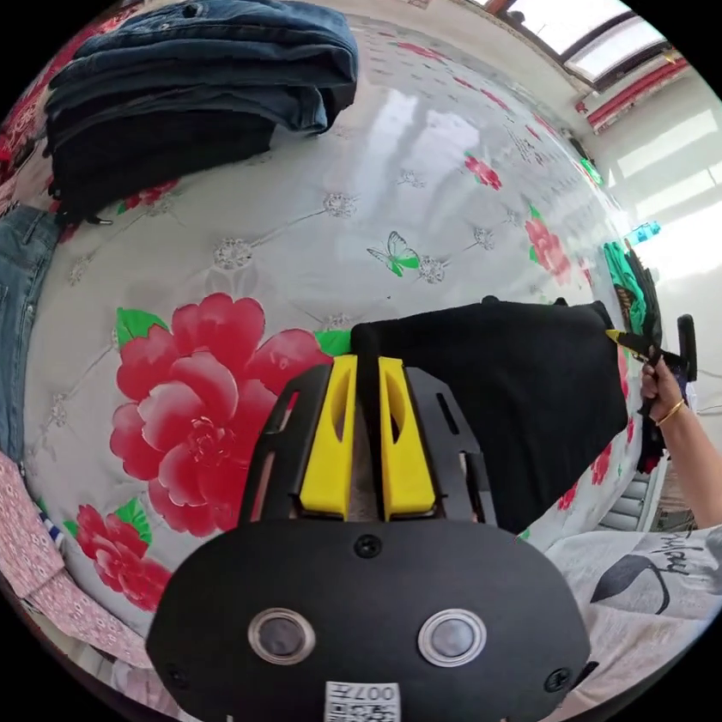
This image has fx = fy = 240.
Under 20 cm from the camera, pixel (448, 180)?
No

